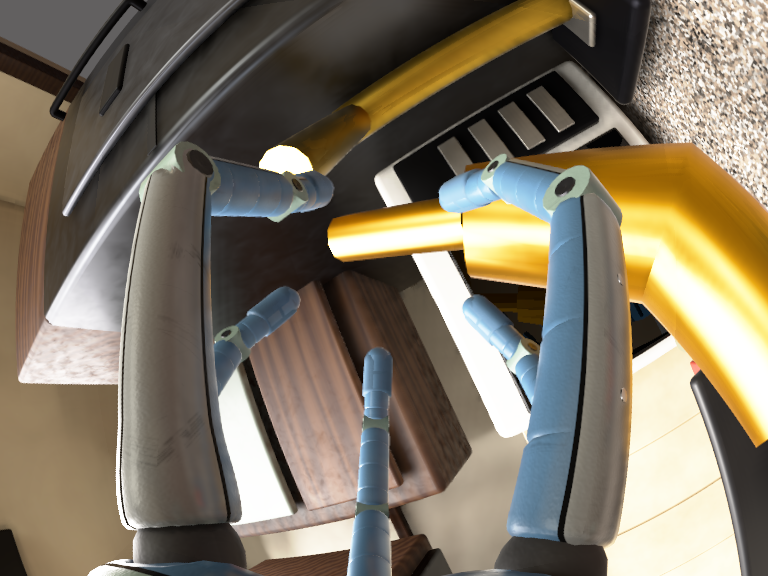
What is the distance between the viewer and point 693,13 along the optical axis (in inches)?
8.08

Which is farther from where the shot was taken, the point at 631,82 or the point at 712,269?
the point at 631,82

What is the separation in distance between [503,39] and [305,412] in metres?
0.837

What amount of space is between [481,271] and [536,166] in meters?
0.124

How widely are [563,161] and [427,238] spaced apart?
0.314ft

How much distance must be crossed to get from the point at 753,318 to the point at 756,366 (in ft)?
0.067

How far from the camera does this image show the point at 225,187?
0.078 meters

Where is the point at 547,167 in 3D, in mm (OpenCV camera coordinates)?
(42, -31, 86)

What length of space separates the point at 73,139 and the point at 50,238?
21.4 cm

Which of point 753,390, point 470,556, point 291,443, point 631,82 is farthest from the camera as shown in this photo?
point 470,556

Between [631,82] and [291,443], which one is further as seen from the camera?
[291,443]

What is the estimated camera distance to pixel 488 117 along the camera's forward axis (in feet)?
1.597

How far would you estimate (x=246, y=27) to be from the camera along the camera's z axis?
0.346 meters

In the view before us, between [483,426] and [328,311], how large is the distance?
2.244 feet

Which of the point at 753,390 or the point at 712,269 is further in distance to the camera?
the point at 712,269

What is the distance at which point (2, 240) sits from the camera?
3.685 feet

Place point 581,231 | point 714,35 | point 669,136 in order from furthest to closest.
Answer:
point 669,136 → point 714,35 → point 581,231

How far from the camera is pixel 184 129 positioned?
0.369 metres

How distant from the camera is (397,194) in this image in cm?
54.6

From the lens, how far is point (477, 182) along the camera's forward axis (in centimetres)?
12.5

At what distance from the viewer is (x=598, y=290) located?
5.1 centimetres

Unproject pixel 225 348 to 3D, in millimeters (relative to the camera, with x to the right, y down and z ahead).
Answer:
(-66, 25, 143)

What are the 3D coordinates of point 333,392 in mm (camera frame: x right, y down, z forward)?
(-116, 239, 825)
